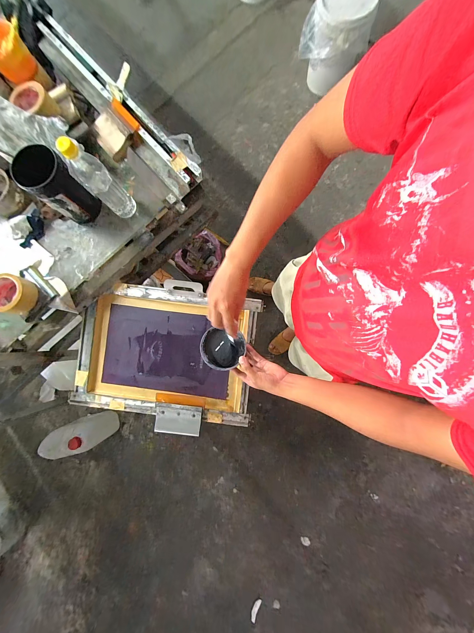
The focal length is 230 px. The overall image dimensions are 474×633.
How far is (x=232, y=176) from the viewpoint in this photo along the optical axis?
1444mm

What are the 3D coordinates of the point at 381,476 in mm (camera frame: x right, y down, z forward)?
(787, 871, 1237)

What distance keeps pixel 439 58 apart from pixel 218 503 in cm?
163.6

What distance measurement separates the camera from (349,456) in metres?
1.27

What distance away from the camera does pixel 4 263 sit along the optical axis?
60.9cm

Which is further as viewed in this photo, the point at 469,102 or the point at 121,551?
the point at 121,551

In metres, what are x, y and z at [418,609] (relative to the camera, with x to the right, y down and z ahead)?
(0.884, 1.424, 1.106)

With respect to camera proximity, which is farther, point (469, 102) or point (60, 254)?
point (60, 254)

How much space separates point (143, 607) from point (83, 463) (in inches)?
31.45

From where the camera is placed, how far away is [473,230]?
165mm

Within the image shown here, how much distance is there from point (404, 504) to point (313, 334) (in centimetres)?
148.0

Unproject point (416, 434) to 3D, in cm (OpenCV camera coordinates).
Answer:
(27.0, 17.7, 34.2)

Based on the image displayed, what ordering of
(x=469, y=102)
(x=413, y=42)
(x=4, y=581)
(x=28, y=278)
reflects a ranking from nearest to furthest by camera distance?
(x=469, y=102) → (x=413, y=42) → (x=28, y=278) → (x=4, y=581)

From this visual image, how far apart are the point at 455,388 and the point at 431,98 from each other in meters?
0.25

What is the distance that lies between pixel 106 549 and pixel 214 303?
68.89 inches

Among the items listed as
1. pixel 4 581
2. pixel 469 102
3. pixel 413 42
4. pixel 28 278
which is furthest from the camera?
pixel 4 581

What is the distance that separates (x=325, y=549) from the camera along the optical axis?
3.934 feet

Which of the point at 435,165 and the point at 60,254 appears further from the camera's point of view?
the point at 60,254

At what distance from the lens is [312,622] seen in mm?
1159

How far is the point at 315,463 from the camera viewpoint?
1.27 m

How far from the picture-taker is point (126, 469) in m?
1.34

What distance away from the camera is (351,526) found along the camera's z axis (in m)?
1.18

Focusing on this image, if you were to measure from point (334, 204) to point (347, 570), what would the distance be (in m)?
2.00
